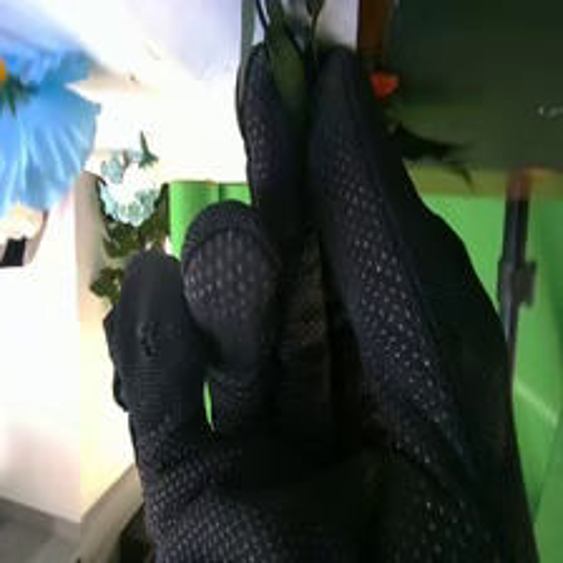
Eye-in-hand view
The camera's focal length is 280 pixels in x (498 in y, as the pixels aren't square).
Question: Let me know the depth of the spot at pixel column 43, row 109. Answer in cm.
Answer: 9.0 cm.

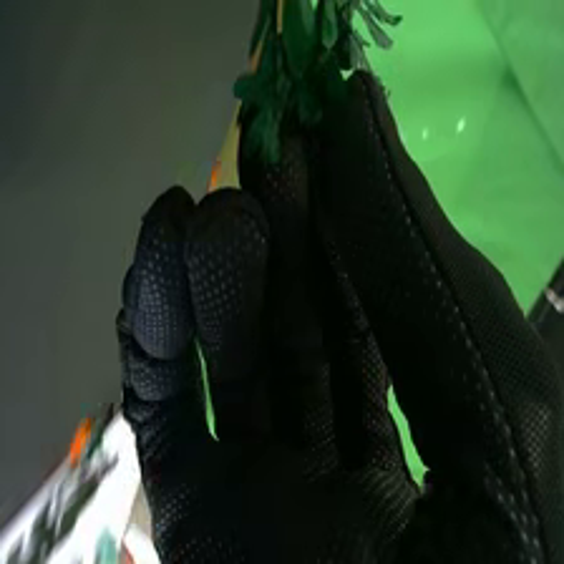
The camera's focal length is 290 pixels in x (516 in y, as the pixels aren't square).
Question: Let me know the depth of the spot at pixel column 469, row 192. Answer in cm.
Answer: 105.1 cm.

